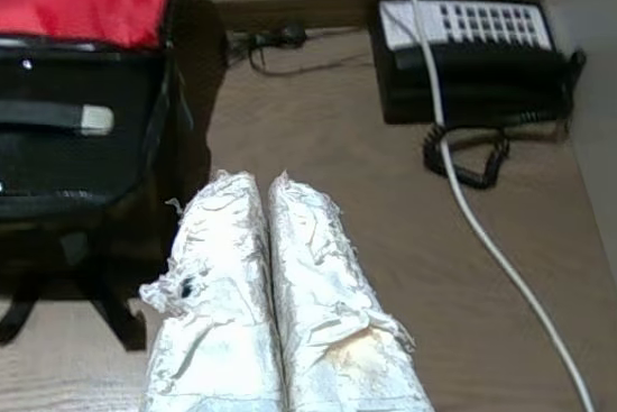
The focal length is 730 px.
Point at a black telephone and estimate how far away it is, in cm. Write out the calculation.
Position in the image: (508, 76)
Opposite edges: (381, 91), (571, 96)
Span in the image = √((571 - 381)² + (96 - 91)²) = 190 px
Actual span ≈ 21.3 cm
Depth = focal length · actual span / span in the image = 730 · 21.3 / 190 = 81.8 cm
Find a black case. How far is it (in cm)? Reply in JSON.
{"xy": [0, 209], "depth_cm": 65.5}
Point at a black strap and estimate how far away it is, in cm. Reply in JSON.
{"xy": [0, 332], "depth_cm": 76.9}
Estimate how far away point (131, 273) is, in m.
0.78
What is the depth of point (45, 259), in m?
0.73
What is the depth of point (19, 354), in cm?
76.1
